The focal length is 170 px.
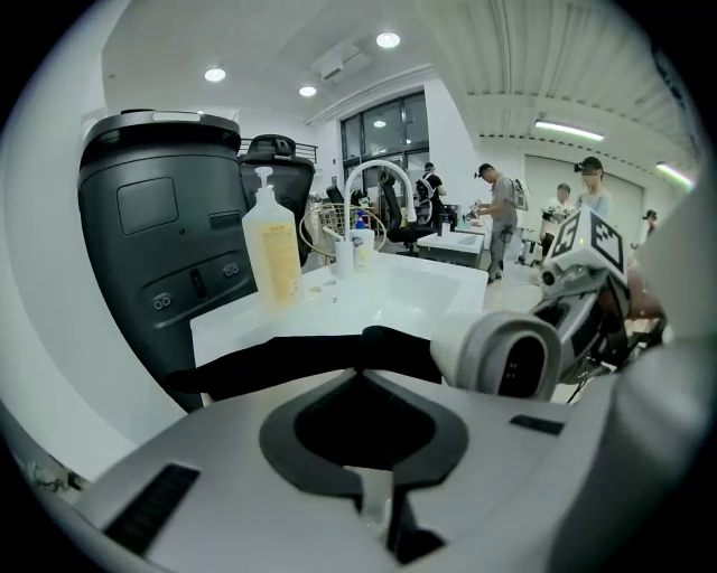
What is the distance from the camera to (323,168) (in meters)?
5.802

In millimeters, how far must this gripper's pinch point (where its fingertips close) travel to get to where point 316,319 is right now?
355

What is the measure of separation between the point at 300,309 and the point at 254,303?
0.390 feet

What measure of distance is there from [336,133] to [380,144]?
188.7 centimetres

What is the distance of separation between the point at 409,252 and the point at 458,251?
48.61 inches

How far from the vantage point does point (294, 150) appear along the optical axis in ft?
2.759

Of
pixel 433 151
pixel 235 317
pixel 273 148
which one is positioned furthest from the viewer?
pixel 433 151

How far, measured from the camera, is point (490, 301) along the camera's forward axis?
1.810 metres

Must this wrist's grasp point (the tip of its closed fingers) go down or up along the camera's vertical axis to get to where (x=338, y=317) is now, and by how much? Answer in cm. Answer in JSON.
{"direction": "down", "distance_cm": 4.1}

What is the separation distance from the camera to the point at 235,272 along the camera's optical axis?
1.629 ft

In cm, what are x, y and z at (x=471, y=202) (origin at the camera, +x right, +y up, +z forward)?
(268.4, 200.9, 336.9)

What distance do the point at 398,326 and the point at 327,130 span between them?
25.117ft

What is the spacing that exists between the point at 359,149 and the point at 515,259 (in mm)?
5828

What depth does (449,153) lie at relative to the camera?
10.585 ft

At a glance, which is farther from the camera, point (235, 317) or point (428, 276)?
point (428, 276)

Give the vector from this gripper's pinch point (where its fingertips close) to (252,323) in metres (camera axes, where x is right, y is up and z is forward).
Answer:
(-0.241, -0.031, 0.224)

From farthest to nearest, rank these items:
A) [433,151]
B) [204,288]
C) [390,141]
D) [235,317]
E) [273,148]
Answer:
1. [390,141]
2. [433,151]
3. [273,148]
4. [204,288]
5. [235,317]

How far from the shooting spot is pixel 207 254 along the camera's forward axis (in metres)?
0.402

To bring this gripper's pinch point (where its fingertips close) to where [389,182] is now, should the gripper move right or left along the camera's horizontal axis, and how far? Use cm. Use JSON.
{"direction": "right", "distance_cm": 34.0}

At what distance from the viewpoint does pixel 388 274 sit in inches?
26.04

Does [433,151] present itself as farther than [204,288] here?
Yes

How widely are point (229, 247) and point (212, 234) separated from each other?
7.0cm

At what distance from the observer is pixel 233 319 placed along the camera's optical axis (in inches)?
13.05

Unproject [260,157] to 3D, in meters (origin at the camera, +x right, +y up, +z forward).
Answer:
(-0.519, 0.683, 0.694)

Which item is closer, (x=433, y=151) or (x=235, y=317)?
(x=235, y=317)

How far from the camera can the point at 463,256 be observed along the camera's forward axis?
0.980 m

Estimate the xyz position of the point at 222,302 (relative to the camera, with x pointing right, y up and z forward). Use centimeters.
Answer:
(-44.1, -5.5, 46.1)
